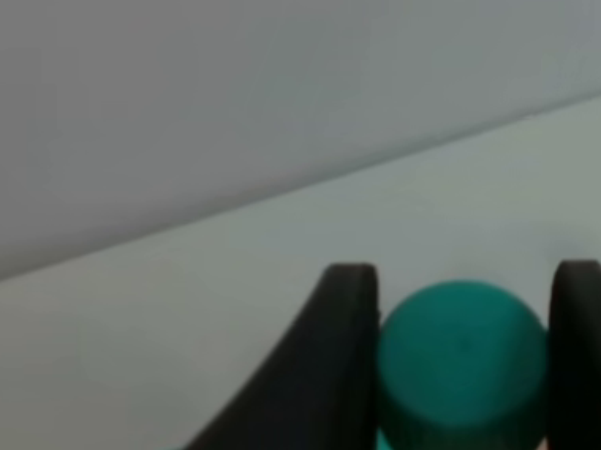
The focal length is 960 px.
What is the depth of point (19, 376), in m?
0.348
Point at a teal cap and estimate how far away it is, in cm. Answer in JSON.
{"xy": [461, 346], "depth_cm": 10.8}
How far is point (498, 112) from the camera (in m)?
0.466
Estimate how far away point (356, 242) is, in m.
0.404
